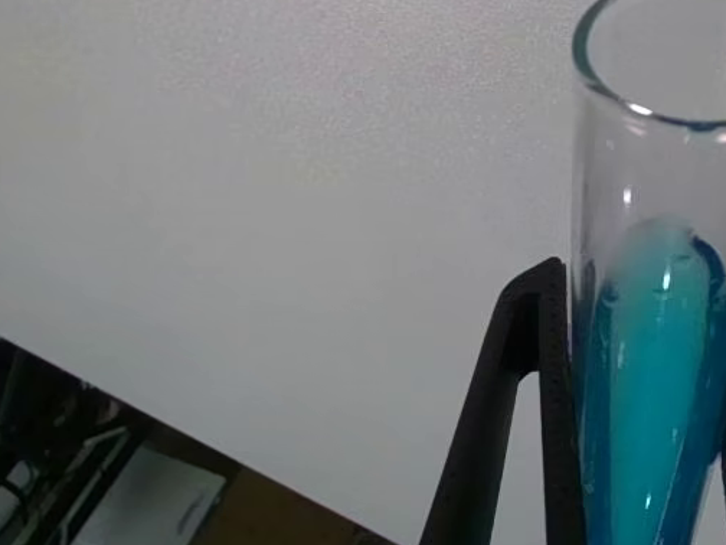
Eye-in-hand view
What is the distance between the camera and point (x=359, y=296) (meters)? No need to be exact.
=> Somewhere near 0.29 meters.
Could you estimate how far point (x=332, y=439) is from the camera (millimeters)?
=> It's 383 millimeters away.
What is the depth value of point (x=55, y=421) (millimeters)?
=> 1401 millimeters from the camera.
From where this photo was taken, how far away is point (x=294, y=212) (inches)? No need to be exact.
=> Roughly 11 inches from the viewpoint.
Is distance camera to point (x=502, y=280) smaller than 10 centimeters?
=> no
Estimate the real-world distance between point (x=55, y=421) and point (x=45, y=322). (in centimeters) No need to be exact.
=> Somewhere around 104 centimeters.
